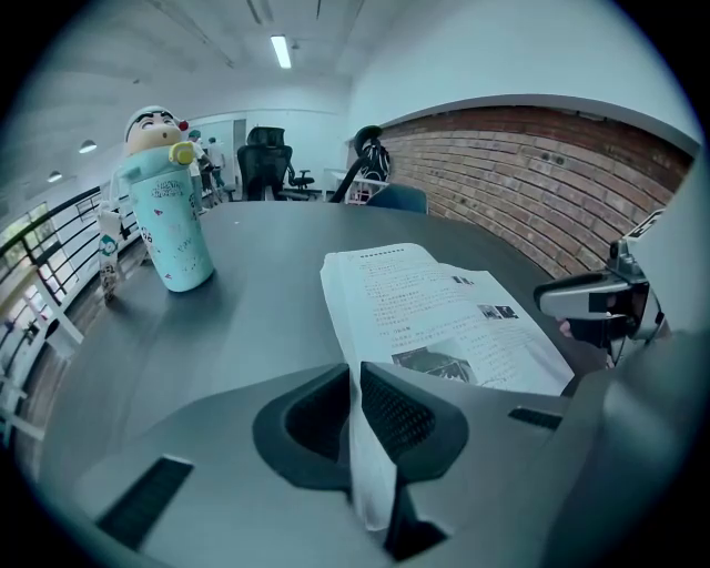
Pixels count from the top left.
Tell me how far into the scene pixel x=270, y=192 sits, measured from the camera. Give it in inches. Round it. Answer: approximately 55 in
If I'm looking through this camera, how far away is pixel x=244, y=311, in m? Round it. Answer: approximately 0.17 m
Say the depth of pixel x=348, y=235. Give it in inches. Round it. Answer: approximately 14 in
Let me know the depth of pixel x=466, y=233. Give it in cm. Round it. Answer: approximately 58 cm
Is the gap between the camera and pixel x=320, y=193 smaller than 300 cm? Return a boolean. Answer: false
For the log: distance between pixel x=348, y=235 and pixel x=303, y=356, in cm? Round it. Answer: approximately 28 cm
